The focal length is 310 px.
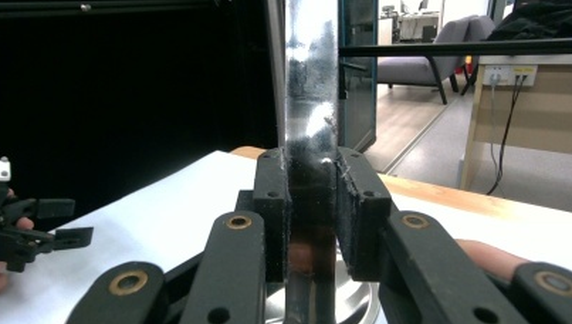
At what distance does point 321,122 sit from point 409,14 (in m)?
4.648

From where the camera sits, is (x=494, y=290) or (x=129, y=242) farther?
(x=129, y=242)

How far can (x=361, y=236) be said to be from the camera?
7.7 centimetres

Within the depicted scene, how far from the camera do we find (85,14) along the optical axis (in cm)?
93.4

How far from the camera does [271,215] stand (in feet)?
0.256

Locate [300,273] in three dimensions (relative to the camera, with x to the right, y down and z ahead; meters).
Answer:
(0.004, 0.031, 0.087)

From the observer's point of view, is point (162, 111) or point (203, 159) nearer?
point (203, 159)

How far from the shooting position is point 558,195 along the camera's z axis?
164.3cm

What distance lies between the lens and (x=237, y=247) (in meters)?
0.063

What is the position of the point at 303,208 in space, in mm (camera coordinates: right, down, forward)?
(5, 13, 87)

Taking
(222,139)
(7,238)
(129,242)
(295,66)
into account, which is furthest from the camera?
(222,139)

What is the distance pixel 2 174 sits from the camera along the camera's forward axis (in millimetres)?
339

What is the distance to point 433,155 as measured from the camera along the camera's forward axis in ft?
7.360

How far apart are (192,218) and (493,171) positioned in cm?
190.2

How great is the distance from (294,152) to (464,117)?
3309mm

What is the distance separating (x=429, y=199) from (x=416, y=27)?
427.4 centimetres

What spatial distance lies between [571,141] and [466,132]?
136.2cm

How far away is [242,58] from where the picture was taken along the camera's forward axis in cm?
143.3

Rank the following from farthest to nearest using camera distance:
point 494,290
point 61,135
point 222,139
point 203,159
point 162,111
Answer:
1. point 222,139
2. point 162,111
3. point 61,135
4. point 203,159
5. point 494,290

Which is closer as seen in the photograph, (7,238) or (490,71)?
(7,238)

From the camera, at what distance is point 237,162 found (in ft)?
2.080

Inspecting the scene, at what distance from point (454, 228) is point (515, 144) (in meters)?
1.305

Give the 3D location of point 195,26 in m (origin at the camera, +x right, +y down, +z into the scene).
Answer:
(-0.375, -0.560, 1.261)
